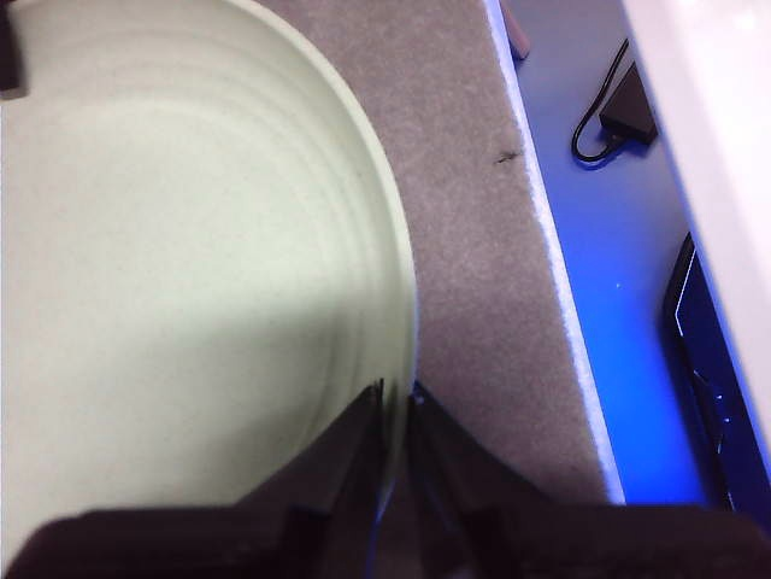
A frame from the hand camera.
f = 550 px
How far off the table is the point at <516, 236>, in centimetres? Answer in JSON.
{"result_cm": 0.0}

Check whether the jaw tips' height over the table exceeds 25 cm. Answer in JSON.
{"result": false}

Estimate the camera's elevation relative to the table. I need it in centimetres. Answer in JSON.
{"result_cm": 22.2}

